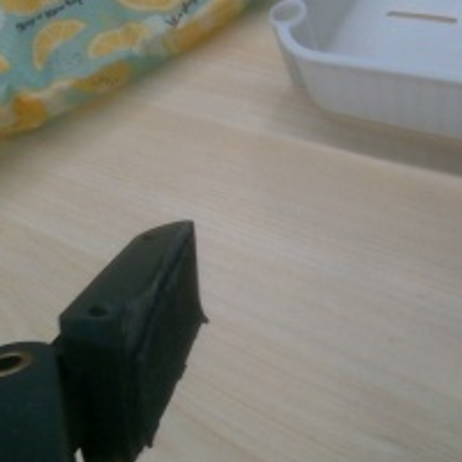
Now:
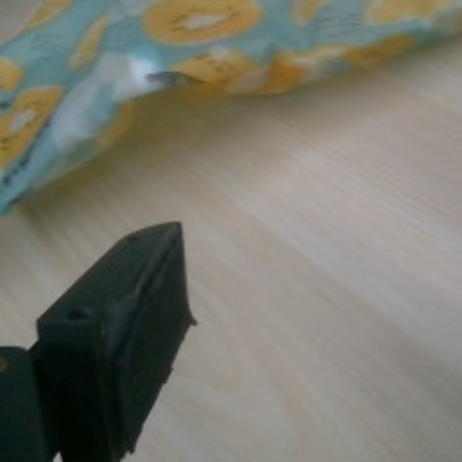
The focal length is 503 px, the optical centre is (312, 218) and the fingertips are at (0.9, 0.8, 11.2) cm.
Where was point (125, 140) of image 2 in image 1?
out of view
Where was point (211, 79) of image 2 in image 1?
out of view
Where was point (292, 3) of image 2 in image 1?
[31, 54]
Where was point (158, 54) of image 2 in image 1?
out of view
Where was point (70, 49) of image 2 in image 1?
out of view
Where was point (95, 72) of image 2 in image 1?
out of view
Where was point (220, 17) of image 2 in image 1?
out of view
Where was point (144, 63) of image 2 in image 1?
out of view
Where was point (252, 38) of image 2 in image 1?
out of view
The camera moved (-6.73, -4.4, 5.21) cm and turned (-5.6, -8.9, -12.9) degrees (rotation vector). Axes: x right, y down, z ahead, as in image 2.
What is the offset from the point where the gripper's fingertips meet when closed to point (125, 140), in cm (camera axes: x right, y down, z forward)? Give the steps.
Same point in image 1: out of view, so can't triangulate
Depth ~ 22.6 cm
Right of the camera = (x - centre x) * depth / focal length = (125 - 312) * 22.6 / 503 = -8.4 cm
Down from the camera = (y - centre y) * depth / focal length = (140 - 218) * 22.6 / 503 = -3.5 cm
From the fingertips = (right, down, depth) - fingertips = (-8.4, -3.5, 22.6) - (0.9, 0.8, 11.2) = (-9.3, -4.3, 11.4) cm
Between the fingers? no
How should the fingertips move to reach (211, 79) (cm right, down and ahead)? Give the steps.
Same point in image 1: out of view, so can't triangulate
Depth ~ 19.0 cm
Right of the camera = (x - centre x) * depth / focal length = (211 - 312) * 19.0 / 503 = -3.8 cm
Down from the camera = (y - centre y) * depth / focal length = (79 - 218) * 19.0 / 503 = -5.3 cm
From the fingertips = (right, down, depth) - fingertips = (-3.8, -5.3, 19.0) - (0.9, 0.8, 11.2) = (-4.7, -6.1, 7.8) cm
Between the fingers? no
